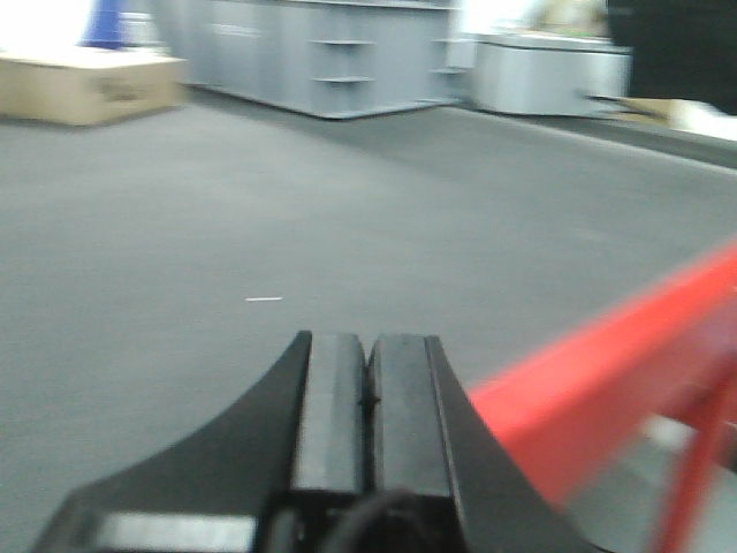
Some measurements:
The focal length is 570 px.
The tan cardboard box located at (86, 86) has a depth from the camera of 0.871 m.
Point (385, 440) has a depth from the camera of 0.080 m.
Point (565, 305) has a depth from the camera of 0.443 m.
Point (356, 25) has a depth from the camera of 0.860 m.
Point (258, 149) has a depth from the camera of 0.813 m.
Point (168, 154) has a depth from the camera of 0.745 m.
